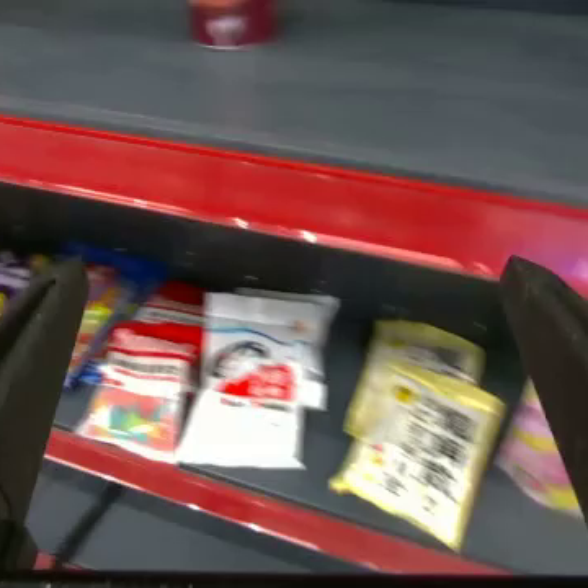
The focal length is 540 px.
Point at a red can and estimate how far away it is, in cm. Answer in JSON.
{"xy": [231, 23], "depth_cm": 38.9}
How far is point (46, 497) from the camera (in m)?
1.001
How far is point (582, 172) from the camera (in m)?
0.269
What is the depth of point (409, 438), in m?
0.609
